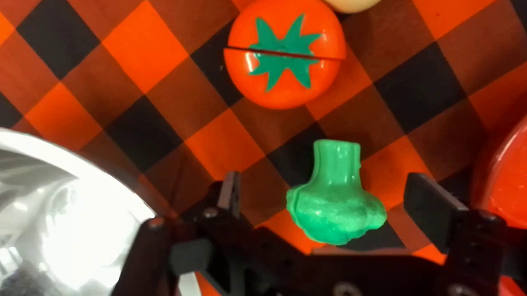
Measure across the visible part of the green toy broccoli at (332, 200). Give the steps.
Real span ≈ 5.3 cm
Edges: (313, 152), (349, 241)
Span in pixels = sqrt((349 - 313)^2 + (241 - 152)^2) = 96 px
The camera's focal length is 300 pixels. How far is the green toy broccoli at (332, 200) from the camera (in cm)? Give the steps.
Depth = focal length * real span / span in pixels = 300 * 5.3 / 96 = 16.6 cm
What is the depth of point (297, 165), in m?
0.200
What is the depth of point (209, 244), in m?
0.113
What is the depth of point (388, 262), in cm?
9.4
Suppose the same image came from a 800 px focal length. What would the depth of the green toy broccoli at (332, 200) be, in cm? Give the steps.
Depth = focal length * real span / span in pixels = 800 * 5.3 / 96 = 44.2 cm
